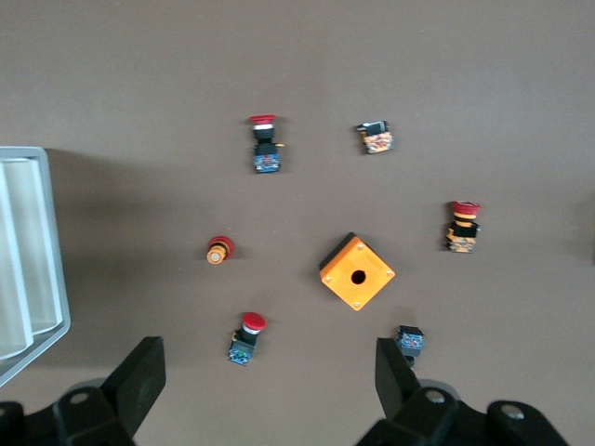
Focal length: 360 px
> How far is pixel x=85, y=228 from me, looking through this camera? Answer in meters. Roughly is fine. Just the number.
0.54
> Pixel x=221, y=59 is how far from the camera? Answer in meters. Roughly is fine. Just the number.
0.50
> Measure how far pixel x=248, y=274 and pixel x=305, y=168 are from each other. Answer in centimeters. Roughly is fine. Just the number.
19
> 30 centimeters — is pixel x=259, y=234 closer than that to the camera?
No.
